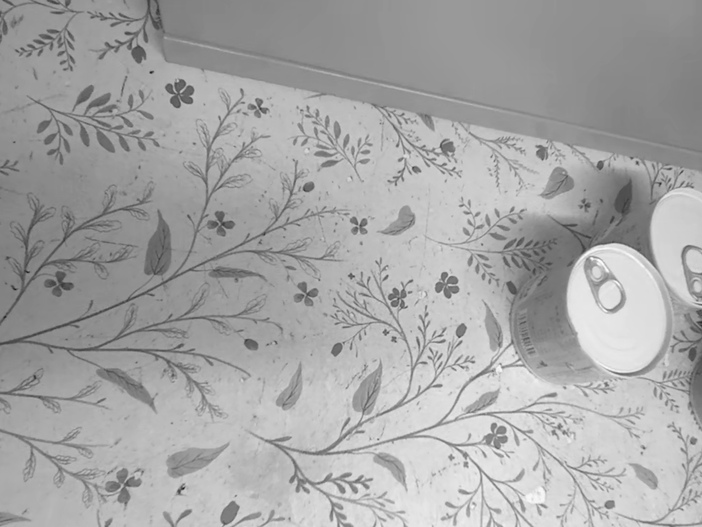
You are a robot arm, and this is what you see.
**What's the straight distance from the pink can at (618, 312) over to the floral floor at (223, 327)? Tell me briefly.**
They're about 9.0 inches apart.

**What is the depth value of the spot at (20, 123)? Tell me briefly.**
Around 11.4 inches.

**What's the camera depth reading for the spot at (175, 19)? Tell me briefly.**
11.3 inches from the camera.

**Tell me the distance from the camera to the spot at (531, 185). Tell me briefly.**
The camera is 13.9 inches from the spot at (531, 185).

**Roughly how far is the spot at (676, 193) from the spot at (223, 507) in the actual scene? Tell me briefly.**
Looks like 12.8 inches.

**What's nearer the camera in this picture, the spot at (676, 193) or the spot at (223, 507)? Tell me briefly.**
Should be the spot at (223, 507).

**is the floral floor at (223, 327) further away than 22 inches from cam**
no

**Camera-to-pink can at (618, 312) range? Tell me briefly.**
About 10.7 inches from the camera.

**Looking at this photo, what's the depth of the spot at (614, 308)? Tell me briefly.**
10.7 inches from the camera.

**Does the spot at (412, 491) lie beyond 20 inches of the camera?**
no

